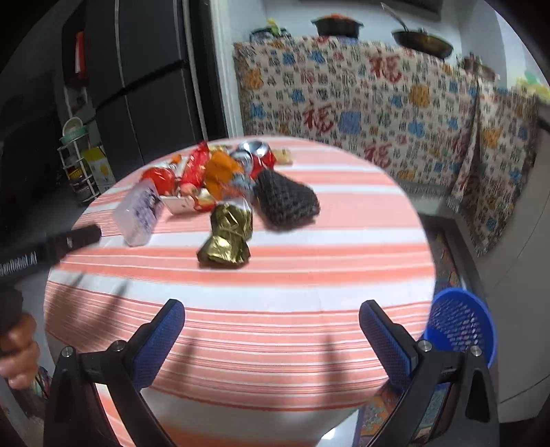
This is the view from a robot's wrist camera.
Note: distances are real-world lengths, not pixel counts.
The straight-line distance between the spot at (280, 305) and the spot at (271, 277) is 3.2 centimeters.
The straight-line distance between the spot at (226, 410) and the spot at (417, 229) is 29.4 centimeters.
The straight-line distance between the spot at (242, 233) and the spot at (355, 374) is 18.3 centimeters.
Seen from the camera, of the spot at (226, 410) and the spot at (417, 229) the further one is the spot at (417, 229).
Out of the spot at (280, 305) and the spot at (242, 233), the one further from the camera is the spot at (242, 233).
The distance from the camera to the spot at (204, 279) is 20.9 centimeters.
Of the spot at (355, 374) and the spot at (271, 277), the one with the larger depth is the spot at (271, 277).
